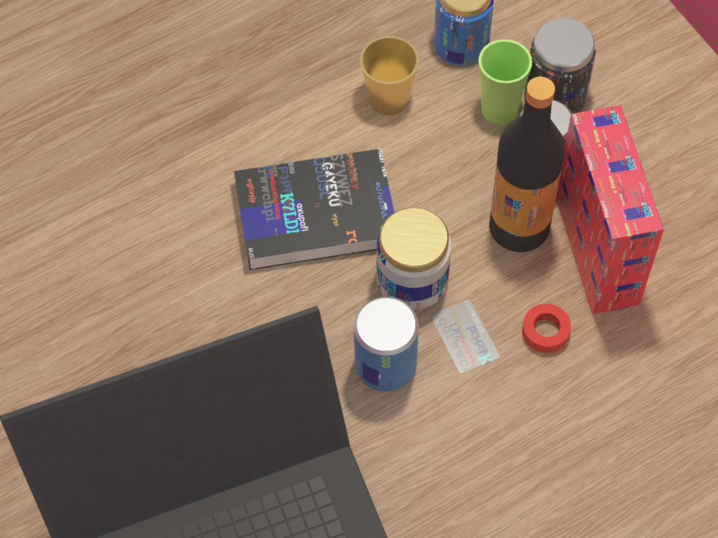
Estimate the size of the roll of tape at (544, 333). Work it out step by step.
True size ≈ 6.2 cm
Opposite edges: (541, 352), (551, 304)
Size in pixels = sqrt((551 - 541)^2 + (352 - 304)^2) = 49 px
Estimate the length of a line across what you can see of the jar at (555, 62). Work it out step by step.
True size ≈ 7.5 cm
Opposite edges: (532, 58), (591, 70)
Size in pixels = sqrt((591 - 532)^2 + (70 - 58)^2) = 60 px
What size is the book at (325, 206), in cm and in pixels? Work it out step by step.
True size ≈ 18.7 cm
Opposite edges: (241, 220), (390, 197)
Size in pixels = sqrt((390 - 241)^2 + (220 - 197)^2) = 151 px
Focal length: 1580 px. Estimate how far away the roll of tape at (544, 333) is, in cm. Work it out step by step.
Depth = focal length * true size / size in pixels = 1580 * 6.2 / 49 = 199.9 cm
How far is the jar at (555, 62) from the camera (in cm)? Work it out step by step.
Depth = focal length * true size / size in pixels = 1580 * 7.5 / 60 = 197.5 cm
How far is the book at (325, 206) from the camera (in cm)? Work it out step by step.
Depth = focal length * true size / size in pixels = 1580 * 18.7 / 151 = 195.7 cm
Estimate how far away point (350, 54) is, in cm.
322.6
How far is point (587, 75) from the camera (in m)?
1.976
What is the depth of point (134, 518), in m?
1.779
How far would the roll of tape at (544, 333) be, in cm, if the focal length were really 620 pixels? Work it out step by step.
Depth = focal length * true size / size in pixels = 620 * 6.2 / 49 = 78.4 cm
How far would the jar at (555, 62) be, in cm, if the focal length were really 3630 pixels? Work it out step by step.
Depth = focal length * true size / size in pixels = 3630 * 7.5 / 60 = 453.8 cm
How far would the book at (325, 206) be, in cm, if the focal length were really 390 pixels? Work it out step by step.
Depth = focal length * true size / size in pixels = 390 * 18.7 / 151 = 48.3 cm
